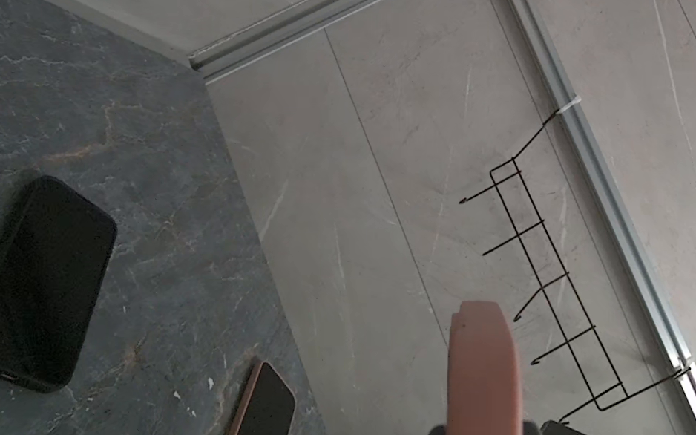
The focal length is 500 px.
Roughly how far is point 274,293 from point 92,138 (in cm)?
29.0

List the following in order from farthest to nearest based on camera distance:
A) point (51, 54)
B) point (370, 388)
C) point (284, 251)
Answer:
point (284, 251) → point (370, 388) → point (51, 54)

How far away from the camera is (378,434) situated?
0.76m

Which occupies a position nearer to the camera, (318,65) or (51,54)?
(51,54)

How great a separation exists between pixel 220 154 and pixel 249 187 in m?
0.09

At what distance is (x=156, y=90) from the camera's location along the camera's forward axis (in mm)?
680

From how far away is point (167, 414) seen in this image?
1.654 feet

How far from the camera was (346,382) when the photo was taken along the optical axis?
782 millimetres

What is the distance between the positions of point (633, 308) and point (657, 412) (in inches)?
5.32

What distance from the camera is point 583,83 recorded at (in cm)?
65.8

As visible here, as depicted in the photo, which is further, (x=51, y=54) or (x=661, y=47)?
(x=661, y=47)

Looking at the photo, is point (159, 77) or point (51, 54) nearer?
point (51, 54)

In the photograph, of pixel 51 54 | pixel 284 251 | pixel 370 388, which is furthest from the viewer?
pixel 284 251

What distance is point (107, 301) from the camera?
0.50 m

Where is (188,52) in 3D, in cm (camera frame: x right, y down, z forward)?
(-22.1, -23.2, 81.2)

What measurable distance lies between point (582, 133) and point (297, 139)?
0.43 m

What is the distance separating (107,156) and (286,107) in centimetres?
31.0

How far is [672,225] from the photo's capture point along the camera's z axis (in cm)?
61.4

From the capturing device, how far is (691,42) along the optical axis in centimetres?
60.4

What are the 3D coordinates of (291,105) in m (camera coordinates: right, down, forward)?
(-0.078, -0.166, 0.820)

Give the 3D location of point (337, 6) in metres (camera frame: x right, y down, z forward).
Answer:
(-0.010, -0.304, 0.775)

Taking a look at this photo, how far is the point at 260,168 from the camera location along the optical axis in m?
0.83

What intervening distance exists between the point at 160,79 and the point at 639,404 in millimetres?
745
